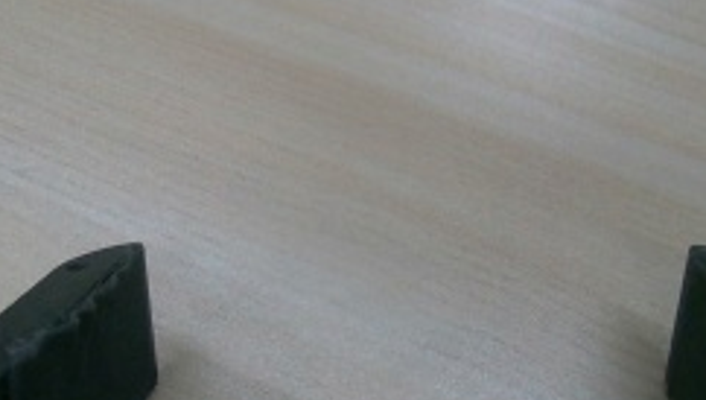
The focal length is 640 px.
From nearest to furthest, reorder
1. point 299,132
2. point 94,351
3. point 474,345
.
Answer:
point 94,351 < point 474,345 < point 299,132

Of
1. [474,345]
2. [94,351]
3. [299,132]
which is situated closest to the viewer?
[94,351]

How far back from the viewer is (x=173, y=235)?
11.4 cm

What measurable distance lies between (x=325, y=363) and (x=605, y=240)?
2.16 inches

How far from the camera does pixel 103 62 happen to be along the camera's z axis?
135 mm

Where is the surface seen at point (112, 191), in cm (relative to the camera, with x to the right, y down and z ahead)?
(-4.5, -0.2, 11.8)

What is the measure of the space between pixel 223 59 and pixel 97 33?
2.9 centimetres

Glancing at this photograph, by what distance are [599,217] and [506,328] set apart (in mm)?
29

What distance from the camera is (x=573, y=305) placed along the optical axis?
107 millimetres

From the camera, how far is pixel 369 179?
0.394 ft

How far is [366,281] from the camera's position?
0.359 ft

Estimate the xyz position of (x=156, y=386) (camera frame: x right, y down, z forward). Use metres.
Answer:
(-0.031, 0.030, 0.099)

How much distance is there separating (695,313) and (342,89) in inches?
3.07

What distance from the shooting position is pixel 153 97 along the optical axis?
130mm

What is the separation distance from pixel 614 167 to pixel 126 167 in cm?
9.3

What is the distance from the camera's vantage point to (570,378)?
10.1 cm

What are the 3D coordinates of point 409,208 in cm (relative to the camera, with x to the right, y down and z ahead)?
(1.0, 0.2, 11.7)

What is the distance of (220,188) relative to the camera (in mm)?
119

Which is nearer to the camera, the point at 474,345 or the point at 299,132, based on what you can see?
the point at 474,345

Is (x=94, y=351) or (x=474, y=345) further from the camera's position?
(x=474, y=345)

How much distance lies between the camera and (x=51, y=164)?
0.121 meters

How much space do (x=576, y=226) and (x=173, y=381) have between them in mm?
75
